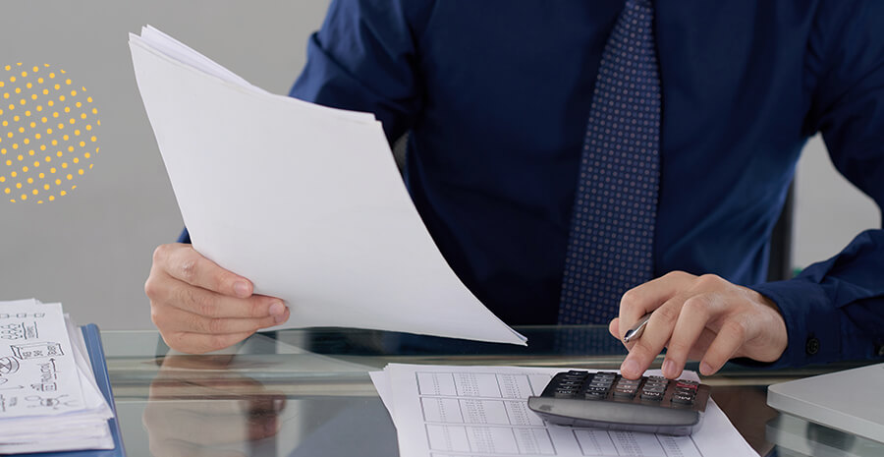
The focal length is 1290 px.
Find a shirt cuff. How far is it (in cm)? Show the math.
Pixel: (804, 322)
Opposite edges: (787, 280), (821, 363)
Size in pixels = sqrt((821 - 787)**2 + (363 - 280)**2) = 90 px
Real size ~ 8.0 cm
Depth = focal length * real size / size in pixels = 1290 * 8.0 / 90 = 114.7 cm
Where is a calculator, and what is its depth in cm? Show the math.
Pixel: (623, 402)
Opposite edges: (528, 398), (705, 406)
Size in pixels = sqrt((705 - 528)**2 + (406 - 398)**2) = 177 px
Real size ~ 13.1 cm
Depth = focal length * real size / size in pixels = 1290 * 13.1 / 177 = 95.5 cm
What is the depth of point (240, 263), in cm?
108.2
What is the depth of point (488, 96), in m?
1.409
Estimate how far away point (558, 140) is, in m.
1.403
